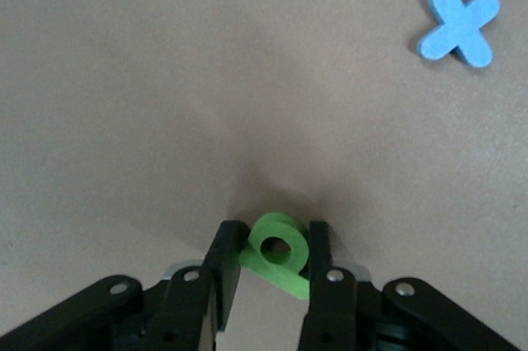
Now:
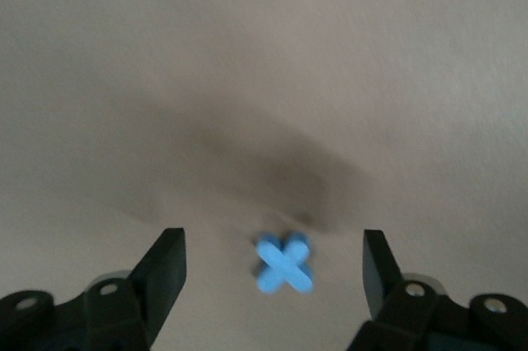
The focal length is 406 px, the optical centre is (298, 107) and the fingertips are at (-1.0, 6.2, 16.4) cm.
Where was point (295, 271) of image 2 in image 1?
[474, 34]
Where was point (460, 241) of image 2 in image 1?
out of view
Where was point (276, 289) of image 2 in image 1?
[442, 53]
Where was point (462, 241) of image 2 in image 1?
out of view
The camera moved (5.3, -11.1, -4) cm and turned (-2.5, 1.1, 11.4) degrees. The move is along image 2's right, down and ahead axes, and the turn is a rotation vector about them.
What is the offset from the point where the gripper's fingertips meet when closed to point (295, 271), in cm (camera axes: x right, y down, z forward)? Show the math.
In image 1: (474, 34)
Lens distortion: small
Without the rotation = (474, 34) rotated by (2.5, -1.1, -11.4) degrees = (447, -17)
Parallax in y = -17 − 271 = -288 px
Pixels from centre = -17 − 107 = -124 px
Depth = (focal length × move down − pixels from centre × move ahead) ÷ parallax = (406 × (-11.1) − (-124) × (-4)) ÷ (-288) = (-4506.6 − 496) ÷ (-288) = -5002.6 ÷ (-288) = 17.4 cm
Right of the camera = (x − centre x) × depth ÷ focal length = (295 − 298) × 17.4 ÷ 406 = -0.1 cm
Down from the camera = (y − centre y) × depth ÷ focal length = (271 − 107) × 17.4 ÷ 406 = 7.0 cm
From the fingertips = (right, down, depth) − fingertips = (-0.1, 7.0, 17.4) − (-1.0, 6.2, 16.4) = (0.9, 0.8, 1.0) cm
Is that point where the fingertips would close? maybe
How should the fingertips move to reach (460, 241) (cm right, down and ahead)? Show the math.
In image 1: out of view, so can't triangulate
Estimated depth ≈ 17.9 cm
Right of the camera = (x − centre x) × depth ÷ focal length = (460 − 298) × 17.9 ÷ 406 = 7.1 cm
Down from the camera = (y − centre y) × depth ÷ focal length = (241 − 107) × 17.9 ÷ 406 = 5.9 cm
From the fingertips = (right, down, depth) − fingertips = (7.1, 5.9, 17.9) − (-1.0, 6.2, 16.4) = (8.1, -0.3, 1.5) cm
Is that point where the fingertips would close? no
